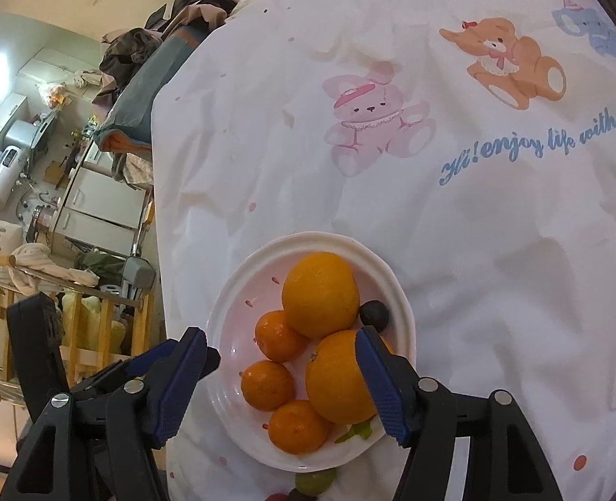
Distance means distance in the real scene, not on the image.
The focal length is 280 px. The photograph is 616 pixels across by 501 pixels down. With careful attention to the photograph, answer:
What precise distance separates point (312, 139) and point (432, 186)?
0.14 meters

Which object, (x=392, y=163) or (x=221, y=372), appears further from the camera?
(x=221, y=372)

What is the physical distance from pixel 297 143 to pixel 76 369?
1.85m

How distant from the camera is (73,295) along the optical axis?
1.32 metres

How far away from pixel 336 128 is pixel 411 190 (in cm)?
11.4

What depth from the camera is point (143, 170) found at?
2.299 feet

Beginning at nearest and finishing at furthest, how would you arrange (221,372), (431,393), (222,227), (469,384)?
(431,393) → (469,384) → (221,372) → (222,227)

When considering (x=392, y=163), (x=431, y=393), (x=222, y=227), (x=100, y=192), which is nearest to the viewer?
(x=431, y=393)

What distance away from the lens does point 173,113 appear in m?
0.41

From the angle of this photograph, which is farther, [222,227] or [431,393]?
[222,227]

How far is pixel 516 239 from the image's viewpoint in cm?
13.5

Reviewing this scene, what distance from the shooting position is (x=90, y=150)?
74.81 inches

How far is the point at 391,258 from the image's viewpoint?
0.20 meters

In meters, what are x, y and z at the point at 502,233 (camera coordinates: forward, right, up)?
(0.143, 0.123, 0.012)

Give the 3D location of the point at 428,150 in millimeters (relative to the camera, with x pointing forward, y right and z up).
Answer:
(196, 98, 80)

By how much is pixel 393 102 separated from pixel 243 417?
32.7 centimetres

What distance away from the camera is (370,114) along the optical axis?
24.6 cm

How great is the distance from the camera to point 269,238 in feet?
0.91

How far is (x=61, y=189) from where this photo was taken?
1.89 m

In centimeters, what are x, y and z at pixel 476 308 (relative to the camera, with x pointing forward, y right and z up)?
(14.9, 10.7, -3.5)

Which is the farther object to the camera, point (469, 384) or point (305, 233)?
point (305, 233)

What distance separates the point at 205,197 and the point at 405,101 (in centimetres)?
28.0

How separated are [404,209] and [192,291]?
0.829 feet
